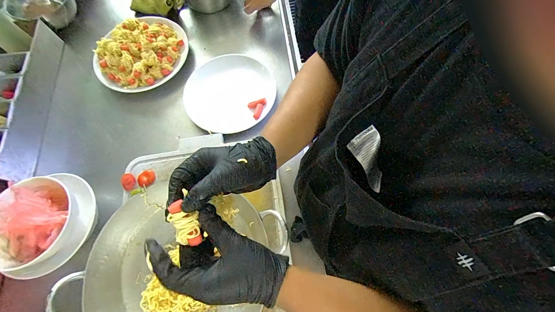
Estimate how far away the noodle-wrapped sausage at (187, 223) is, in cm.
27.5
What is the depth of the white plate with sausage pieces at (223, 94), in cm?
64.4
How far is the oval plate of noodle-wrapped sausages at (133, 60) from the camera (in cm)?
68.6
